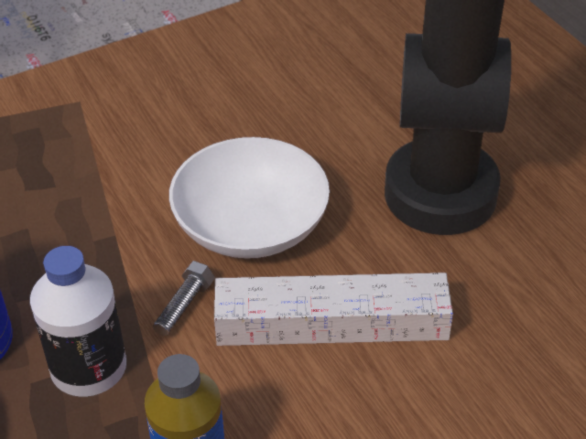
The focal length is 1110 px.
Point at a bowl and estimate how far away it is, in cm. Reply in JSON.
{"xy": [249, 197], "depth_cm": 107.8}
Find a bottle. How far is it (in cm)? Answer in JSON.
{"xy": [183, 402], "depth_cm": 79.6}
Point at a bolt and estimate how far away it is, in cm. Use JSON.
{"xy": [184, 296], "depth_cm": 97.1}
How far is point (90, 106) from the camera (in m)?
1.182
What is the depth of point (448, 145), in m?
0.990
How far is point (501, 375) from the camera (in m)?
0.932
